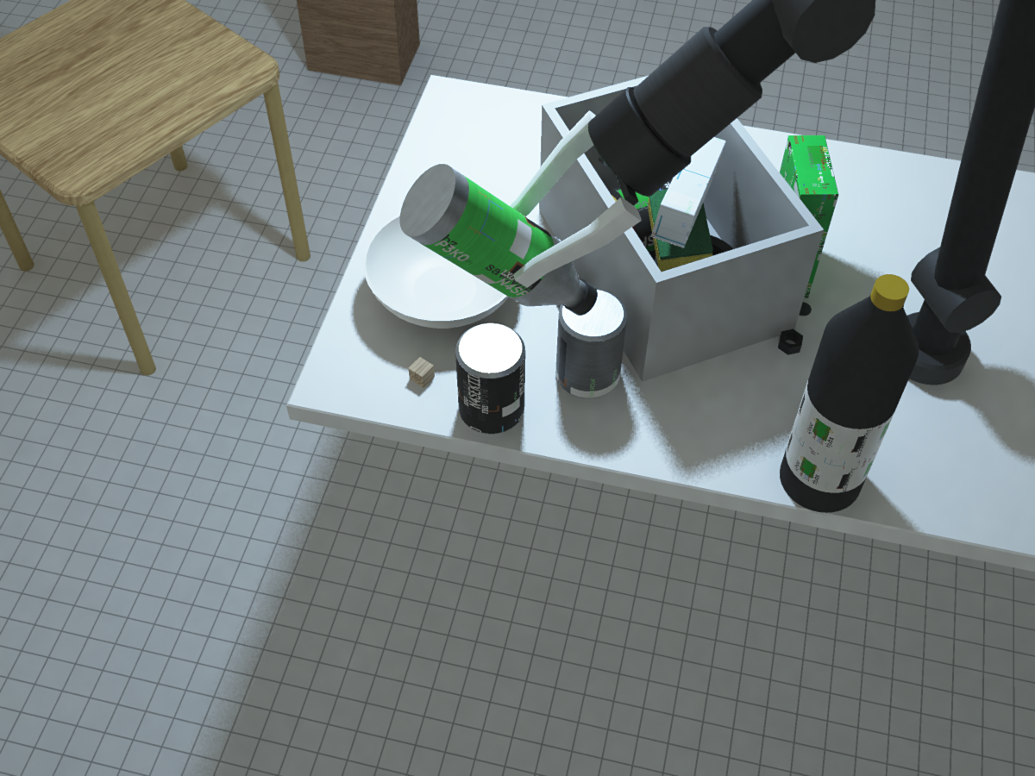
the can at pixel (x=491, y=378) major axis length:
0.4 feet.
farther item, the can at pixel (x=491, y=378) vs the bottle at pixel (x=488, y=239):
The can.
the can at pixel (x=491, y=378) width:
0.2 feet.
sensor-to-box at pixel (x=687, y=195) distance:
4.3 feet.
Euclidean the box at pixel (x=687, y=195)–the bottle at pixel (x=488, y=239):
1.3 feet.
